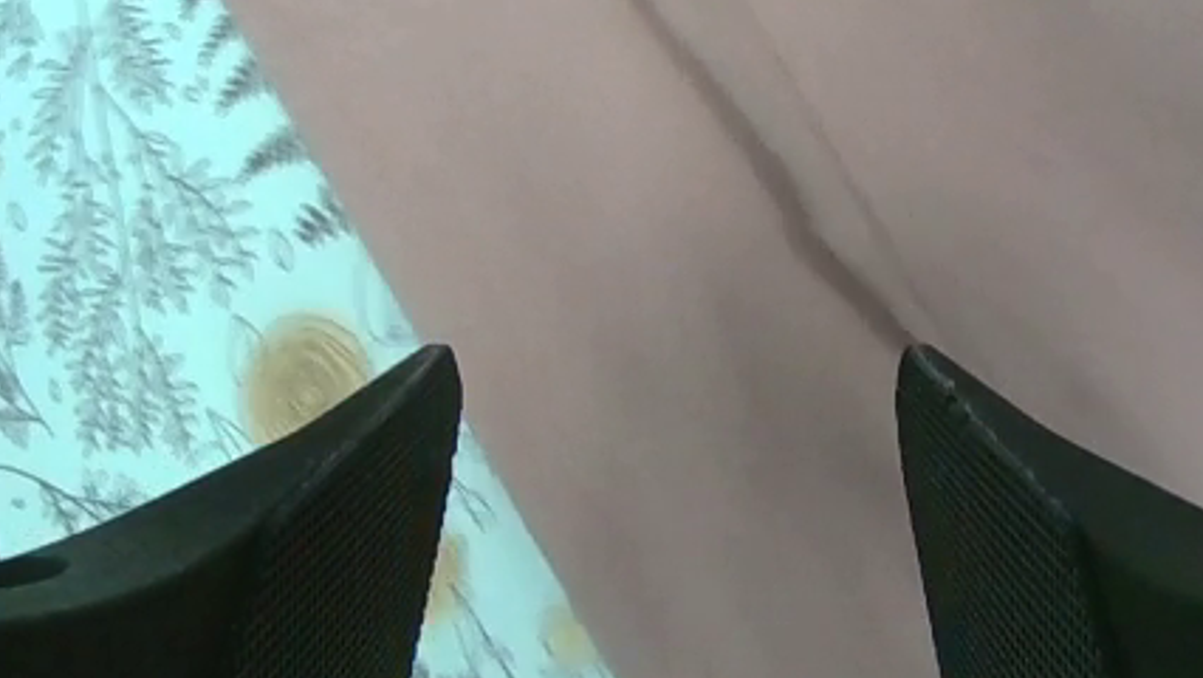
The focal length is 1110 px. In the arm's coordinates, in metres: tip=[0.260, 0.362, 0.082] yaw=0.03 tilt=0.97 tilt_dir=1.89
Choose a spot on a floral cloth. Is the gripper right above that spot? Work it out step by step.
Floral cloth: at (114, 266)
Where the gripper would land: (807, 344)
Error right in the image ≈ -0.179 m
Error up in the image ≈ 0.013 m
Image right, in the arm's axes = (cos(yaw), sin(yaw)) = (cos(0.03), sin(0.03)) = (1.000, 0.030)
Image up, in the arm's axes = (-sin(yaw), cos(yaw)) = (-0.030, 1.000)
Move = error right × image right + error up × image up = -0.179 × (1.000, 0.030) + 0.013 × (-0.030, 1.000) = (-0.179, 0.008) m
Goal = tip + move = (0.260, 0.362) + (-0.179, 0.008) = (0.081, 0.370) m
Length of the move = √((-0.179)² + 0.008²) = 0.179 m
Lined up (within 0.02 m)? 0.179 ≥ 0.02, so no
